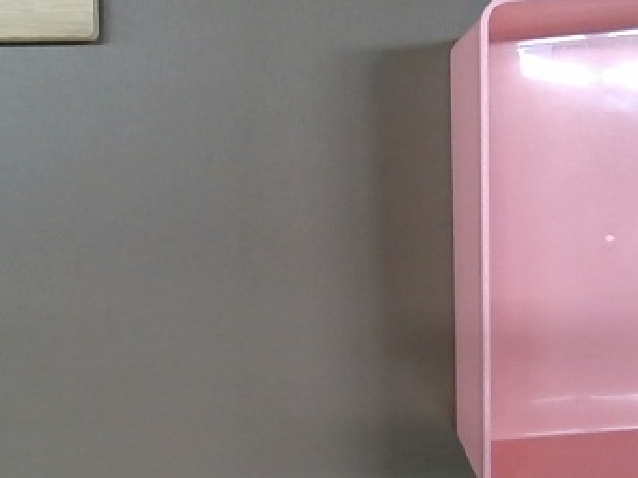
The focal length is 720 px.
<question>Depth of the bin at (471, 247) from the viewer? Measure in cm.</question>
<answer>49.4 centimeters.</answer>
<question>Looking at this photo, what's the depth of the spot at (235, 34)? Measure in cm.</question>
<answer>51.8 centimeters from the camera.</answer>
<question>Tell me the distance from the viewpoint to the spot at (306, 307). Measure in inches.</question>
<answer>Approximately 21.4 inches.</answer>
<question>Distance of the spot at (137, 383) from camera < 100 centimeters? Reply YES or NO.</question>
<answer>YES</answer>
